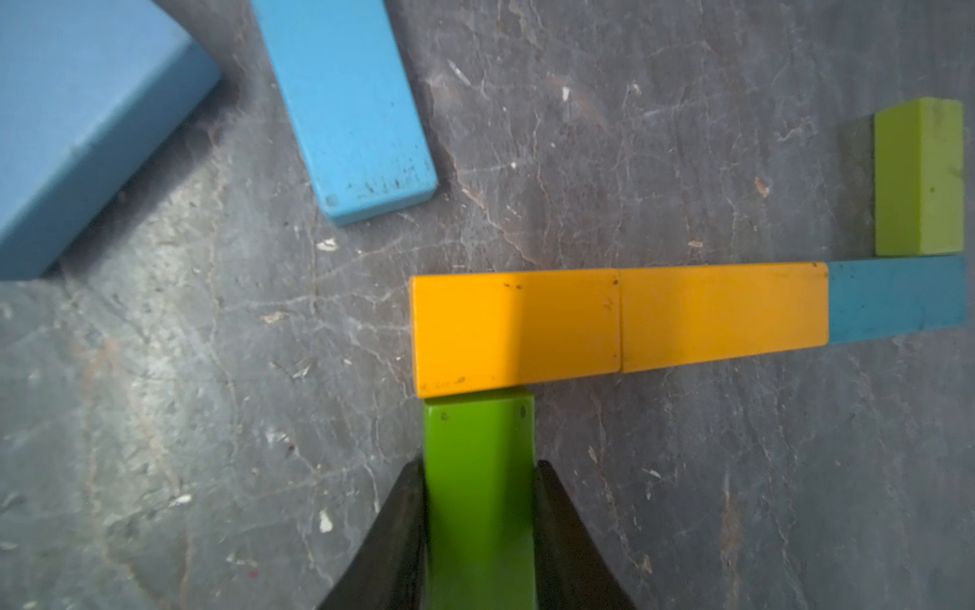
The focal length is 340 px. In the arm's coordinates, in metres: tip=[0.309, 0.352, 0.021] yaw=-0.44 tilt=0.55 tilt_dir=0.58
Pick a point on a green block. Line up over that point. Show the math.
Green block: pixel (477, 433)
Where the gripper would land: (481, 490)
Offset right in the image ≈ -0.004 m
Offset up in the image ≈ 0.019 m
Image right, in the arm's axes = (cos(yaw), sin(yaw)) = (cos(-0.44), sin(-0.44)) = (0.905, -0.426)
Image up, in the arm's axes = (-sin(yaw), cos(yaw)) = (0.426, 0.905)
Move = offset right * image right + offset up * image up = -0.004 * (0.905, -0.426) + 0.019 * (0.426, 0.905) = (0.004, 0.019) m
Target = tip + move = (0.309, 0.352) + (0.004, 0.019) = (0.313, 0.371) m
Length of the move = sqrt(0.004^2 + 0.019^2) = 0.019 m
Lined up already (within 0.02 m)? 0.019 < 0.02, so yes
